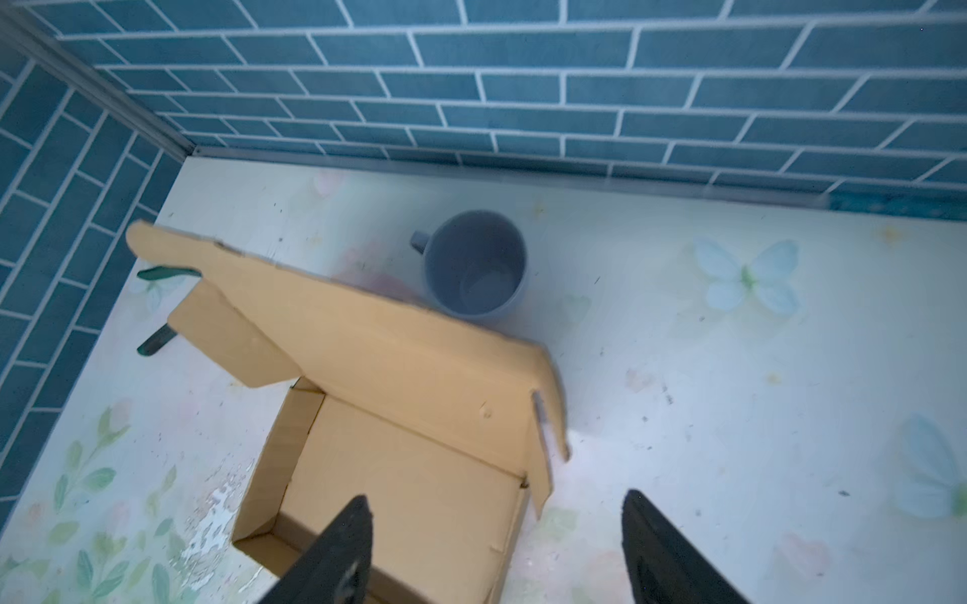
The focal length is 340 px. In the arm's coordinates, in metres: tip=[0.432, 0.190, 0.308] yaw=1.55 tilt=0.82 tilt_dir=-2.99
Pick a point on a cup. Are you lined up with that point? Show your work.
Cup: pixel (475, 252)
Where the gripper would land if it went straight down: (539, 459)
Error right in the picture ≈ -0.069 m
Error up in the picture ≈ 0.228 m
Picture right, in the arm's axes = (cos(yaw), sin(yaw)) = (cos(1.55), sin(1.55)) = (0.021, 1.000)
Picture up, in the arm's axes = (-sin(yaw), cos(yaw)) = (-1.000, 0.021)
Move = error right × picture right + error up × picture up = -0.069 × (0.021, 1.000) + 0.228 × (-1.000, 0.021) = (-0.229, -0.064) m
Goal = tip + move = (0.432, 0.190) + (-0.229, -0.064) = (0.203, 0.126) m
Distance to move = √((-0.229)² + (-0.064)²) = 0.238 m
Lined up (within 0.02 m)? 0.238 ≥ 0.02, so no
